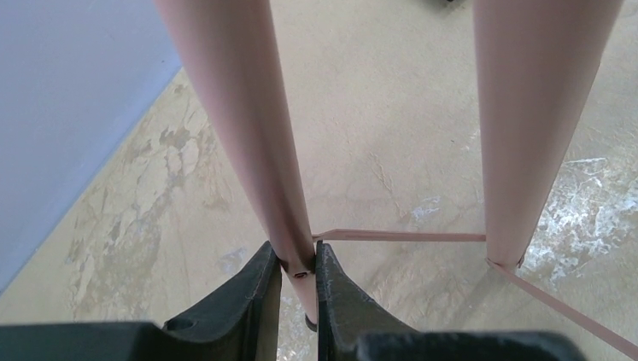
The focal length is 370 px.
Has pixel x=75, y=220 got more than 80cm of space between it and the camera? Return a boolean. Answer: False
Has pixel x=475, y=212 got more than 10cm of space between it and the camera? Return a boolean. Answer: True
Has pixel x=400, y=84 got more than 20cm of space between it and the camera? Return a boolean. Answer: True
Has pixel x=598, y=192 got more than 10cm of space between it and the camera? Return a boolean. Answer: True
Has pixel x=574, y=282 got more than 10cm of space between it and the camera? Return a boolean. Answer: True
Has pixel x=46, y=96 got more than 21cm of space between it and the camera? Return a boolean. Answer: True
How long would a straight line from pixel x=46, y=96 to pixel x=75, y=220 be in cm? Answer: 14.8
